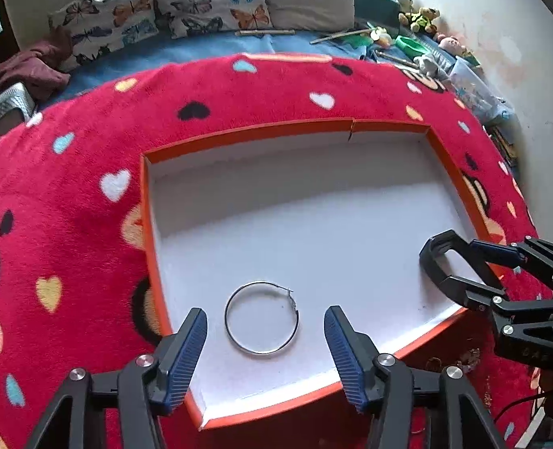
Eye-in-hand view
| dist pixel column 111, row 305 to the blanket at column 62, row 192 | 0.12 m |
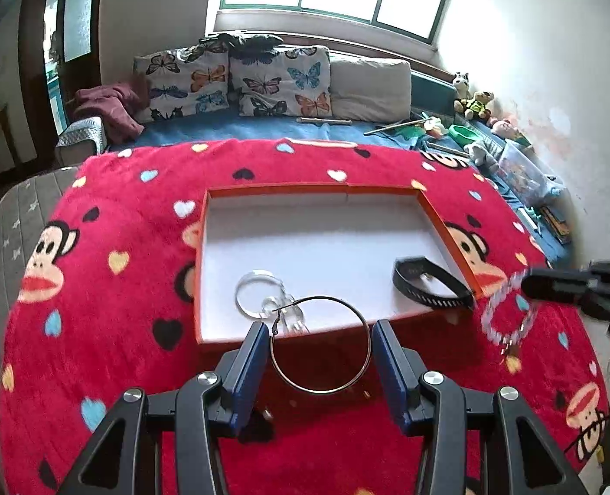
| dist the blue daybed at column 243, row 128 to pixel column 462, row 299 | 1.24 m |
